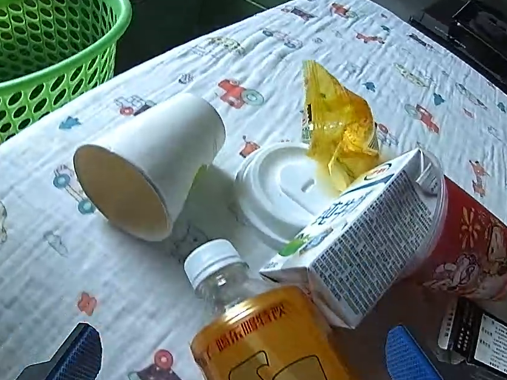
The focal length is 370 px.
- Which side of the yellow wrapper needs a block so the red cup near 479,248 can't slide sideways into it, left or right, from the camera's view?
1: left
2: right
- 2
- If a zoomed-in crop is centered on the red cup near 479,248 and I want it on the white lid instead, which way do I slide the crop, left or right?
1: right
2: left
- 2
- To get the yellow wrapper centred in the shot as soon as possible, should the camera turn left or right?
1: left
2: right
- 2
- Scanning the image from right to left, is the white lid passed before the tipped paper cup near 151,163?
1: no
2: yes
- 2
